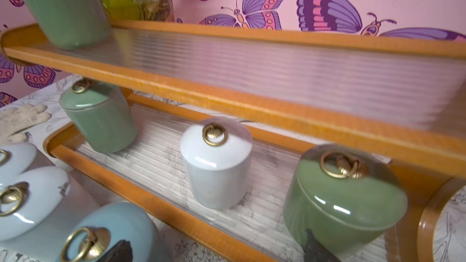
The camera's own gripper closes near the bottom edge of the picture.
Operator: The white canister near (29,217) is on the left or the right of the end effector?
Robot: left
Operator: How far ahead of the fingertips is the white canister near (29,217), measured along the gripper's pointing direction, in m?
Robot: 0.052 meters
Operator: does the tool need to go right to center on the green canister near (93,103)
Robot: no
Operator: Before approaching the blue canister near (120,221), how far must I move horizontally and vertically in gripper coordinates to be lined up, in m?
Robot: left by 0.079 meters and down by 0.027 meters
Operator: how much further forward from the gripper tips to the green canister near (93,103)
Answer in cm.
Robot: 17.5 centimeters
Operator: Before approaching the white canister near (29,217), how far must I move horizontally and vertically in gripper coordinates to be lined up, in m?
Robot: left by 0.165 meters and down by 0.033 meters
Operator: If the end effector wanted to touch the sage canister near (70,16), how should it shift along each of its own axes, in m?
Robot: left by 0.164 meters, up by 0.122 meters and forward by 0.176 meters
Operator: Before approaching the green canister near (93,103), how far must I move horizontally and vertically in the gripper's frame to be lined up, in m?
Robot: left by 0.165 meters and up by 0.032 meters
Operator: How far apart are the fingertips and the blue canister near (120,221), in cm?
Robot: 9.3 centimeters
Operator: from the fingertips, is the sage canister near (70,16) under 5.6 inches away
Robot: no
